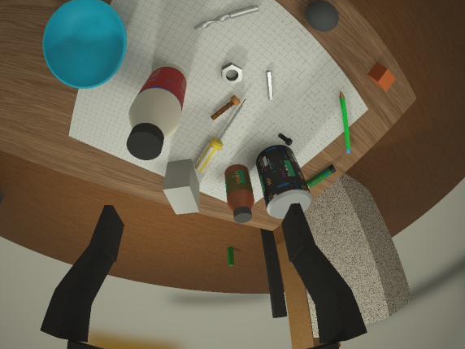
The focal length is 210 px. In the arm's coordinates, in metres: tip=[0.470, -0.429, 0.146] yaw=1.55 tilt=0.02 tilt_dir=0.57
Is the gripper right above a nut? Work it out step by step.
Nut: pixel (235, 77)
Going straight down, the gripper lands at: (202, 79)
Offset right in the image: about 0.044 m
Offset up in the image: about 0.005 m
Image right, in the arm's axes = (cos(yaw), sin(yaw)) = (cos(1.55), sin(1.55)) = (0.021, 1.000)
Image up, in the arm's axes = (-sin(yaw), cos(yaw)) = (-1.000, 0.021)
Move = offset right * image right + offset up * image up = 0.044 * (0.021, 1.000) + 0.005 * (-1.000, 0.021) = (-0.004, 0.044) m
Goal = tip + move = (0.470, -0.429) + (-0.004, 0.044) = (0.466, -0.385) m
Length of the move = sqrt((-0.004)^2 + 0.044^2) = 0.044 m
Lined up (within 0.02 m)? 0.044 >= 0.02, so no
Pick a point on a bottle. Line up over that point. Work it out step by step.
Bottle: pixel (156, 111)
Going straight down, the gripper lands at: (202, 79)
Offset right in the image: about -0.039 m
Offset up in the image: about 0.017 m (measured parallel to the ground, though from here the point appears below the landing spot)
Image right, in the arm's axes = (cos(yaw), sin(yaw)) = (cos(1.55), sin(1.55)) = (0.021, 1.000)
Image up, in the arm's axes = (-sin(yaw), cos(yaw)) = (-1.000, 0.021)
Move = offset right * image right + offset up * image up = -0.039 * (0.021, 1.000) + 0.017 * (-1.000, 0.021) = (-0.018, -0.039) m
Goal = tip + move = (0.470, -0.429) + (-0.018, -0.039) = (0.452, -0.468) m
Length of the move = sqrt((-0.018)^2 + (-0.039)^2) = 0.043 m
Lined up before the move (within 0.02 m)? 0.043 >= 0.02, so no
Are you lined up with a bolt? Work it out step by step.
Bolt: pixel (226, 106)
Going straight down, the gripper lands at: (202, 79)
Offset right in the image: about 0.033 m
Offset up in the image: about -0.039 m
Image right, in the arm's axes = (cos(yaw), sin(yaw)) = (cos(1.55), sin(1.55)) = (0.021, 1.000)
Image up, in the arm's axes = (-sin(yaw), cos(yaw)) = (-1.000, 0.021)
Move = offset right * image right + offset up * image up = 0.033 * (0.021, 1.000) + (-0.039) * (-1.000, 0.021) = (0.040, 0.032) m
Goal = tip + move = (0.470, -0.429) + (0.040, 0.032) = (0.510, -0.397) m
Length of the move = sqrt(0.040^2 + 0.032^2) = 0.051 m
Lined up (within 0.02 m)? 0.051 >= 0.02, so no
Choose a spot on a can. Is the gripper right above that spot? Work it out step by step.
Can: pixel (281, 181)
Going straight down, the gripper lands at: (202, 79)
Offset right in the image: about 0.111 m
Offset up in the image: about -0.117 m
Image right, in the arm's axes = (cos(yaw), sin(yaw)) = (cos(1.55), sin(1.55)) = (0.021, 1.000)
Image up, in the arm's axes = (-sin(yaw), cos(yaw)) = (-1.000, 0.021)
Move = offset right * image right + offset up * image up = 0.111 * (0.021, 1.000) + (-0.117) * (-1.000, 0.021) = (0.119, 0.109) m
Goal = tip + move = (0.470, -0.429) + (0.119, 0.109) = (0.589, -0.320) m
Length of the move = sqrt(0.119^2 + 0.109^2) = 0.161 m
Lined up (within 0.02 m)? 0.161 >= 0.02, so no
